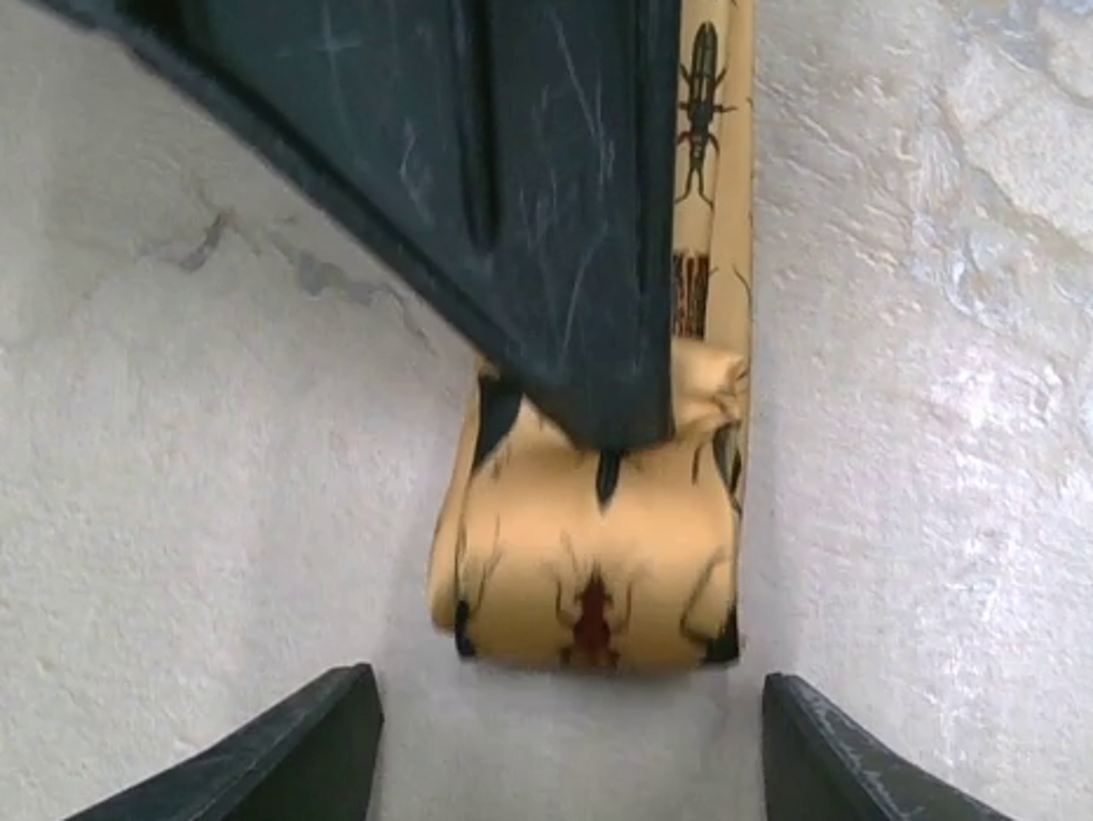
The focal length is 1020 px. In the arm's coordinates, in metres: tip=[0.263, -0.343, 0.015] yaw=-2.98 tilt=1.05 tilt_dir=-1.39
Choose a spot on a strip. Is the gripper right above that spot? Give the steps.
Strip: at (585, 550)
Spot straight below the gripper: (569, 698)
Error right in the picture ≈ 0.004 m
Error up in the picture ≈ 0.018 m
Picture right, in the arm's axes = (cos(yaw), sin(yaw)) = (cos(-2.98), sin(-2.98)) = (-0.987, -0.161)
Picture up, in the arm's axes = (-sin(yaw), cos(yaw)) = (0.161, -0.987)
Move = error right × picture right + error up × picture up = 0.004 × (-0.987, -0.161) + 0.018 × (0.161, -0.987) = (-0.001, -0.018) m
Goal = tip + move = (0.263, -0.343) + (-0.001, -0.018) = (0.262, -0.361) m
Distance to move = √((-0.001)² + (-0.018)²) = 0.018 m
Lined up (within 0.02 m)? 0.018 < 0.02, so yes
